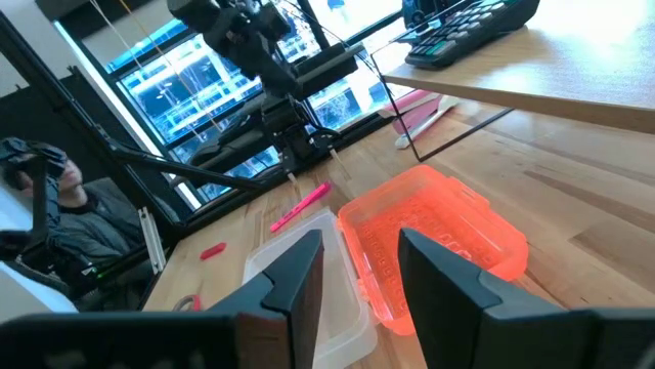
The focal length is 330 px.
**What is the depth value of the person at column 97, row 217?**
87.2 cm

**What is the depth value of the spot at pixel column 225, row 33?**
45.6 cm

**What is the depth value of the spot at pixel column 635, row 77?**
15.8 cm

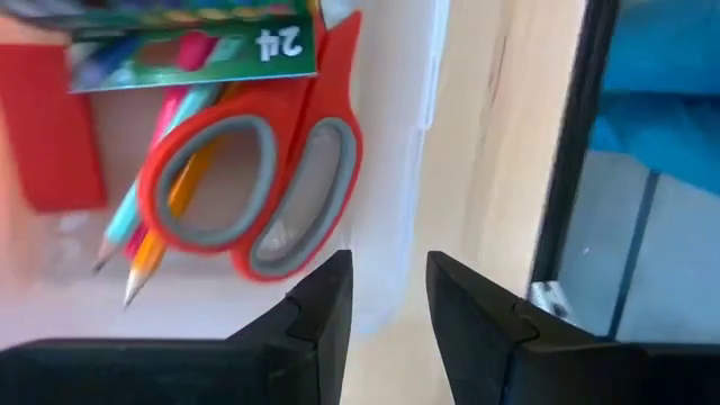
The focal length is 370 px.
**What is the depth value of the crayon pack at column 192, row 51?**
10.5 cm

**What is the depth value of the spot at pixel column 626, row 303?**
124.3 cm

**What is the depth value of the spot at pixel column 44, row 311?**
12.7 cm

